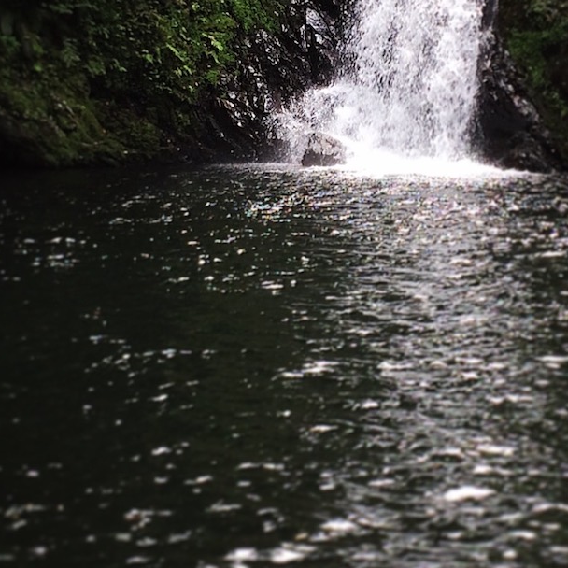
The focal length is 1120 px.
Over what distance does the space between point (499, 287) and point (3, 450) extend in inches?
249

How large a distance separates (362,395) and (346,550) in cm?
258

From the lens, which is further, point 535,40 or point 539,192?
point 535,40

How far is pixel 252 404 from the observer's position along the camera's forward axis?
28.4 ft

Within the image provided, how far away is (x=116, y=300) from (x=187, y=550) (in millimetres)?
5453

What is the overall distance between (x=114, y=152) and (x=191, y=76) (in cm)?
233

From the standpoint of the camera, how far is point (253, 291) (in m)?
12.0

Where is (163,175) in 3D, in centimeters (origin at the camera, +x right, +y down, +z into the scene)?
(-216, -195, 1995)

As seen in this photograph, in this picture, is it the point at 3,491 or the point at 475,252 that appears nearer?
the point at 3,491

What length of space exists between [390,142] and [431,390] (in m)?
13.9

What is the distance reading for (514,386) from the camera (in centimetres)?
918

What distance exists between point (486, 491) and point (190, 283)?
223 inches

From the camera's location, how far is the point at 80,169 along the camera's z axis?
20.3m

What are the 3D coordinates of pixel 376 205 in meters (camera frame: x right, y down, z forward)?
(1.36, -1.18, 17.07)

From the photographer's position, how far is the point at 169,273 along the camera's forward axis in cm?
1263

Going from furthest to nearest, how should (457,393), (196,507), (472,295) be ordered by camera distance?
1. (472,295)
2. (457,393)
3. (196,507)

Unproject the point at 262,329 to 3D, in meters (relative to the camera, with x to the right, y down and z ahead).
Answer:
(-0.21, 0.43, 10.66)

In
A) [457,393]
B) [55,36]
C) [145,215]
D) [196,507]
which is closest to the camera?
[196,507]

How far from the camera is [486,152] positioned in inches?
849

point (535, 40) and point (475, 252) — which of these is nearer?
point (475, 252)

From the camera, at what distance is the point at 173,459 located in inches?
299

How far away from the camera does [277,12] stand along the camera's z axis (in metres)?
23.2

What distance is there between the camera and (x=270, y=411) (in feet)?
28.0
